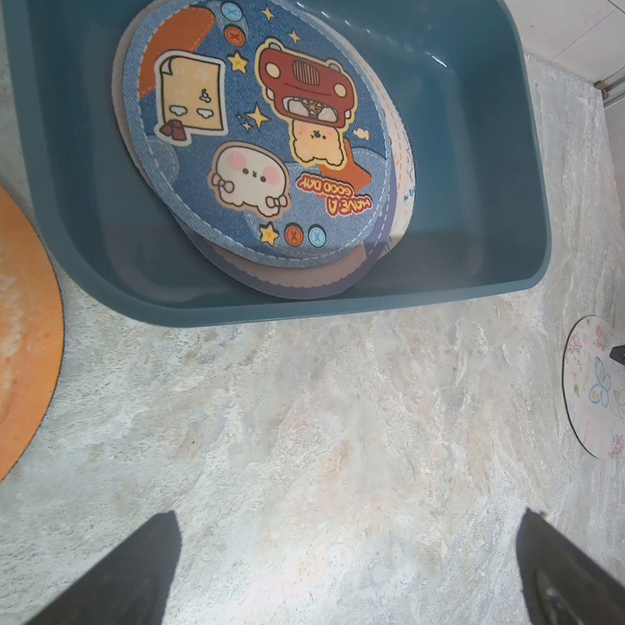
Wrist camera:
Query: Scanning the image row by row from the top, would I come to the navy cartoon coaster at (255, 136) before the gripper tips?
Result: Yes.
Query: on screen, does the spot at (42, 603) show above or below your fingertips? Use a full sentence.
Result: In the picture, the spot at (42, 603) is below the fingertips.
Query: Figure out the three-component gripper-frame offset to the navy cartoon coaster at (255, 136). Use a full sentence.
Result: Expressed in the hand's own frame, the displacement to the navy cartoon coaster at (255, 136) is 0.063 m left, 0.080 m up and 0.194 m forward.
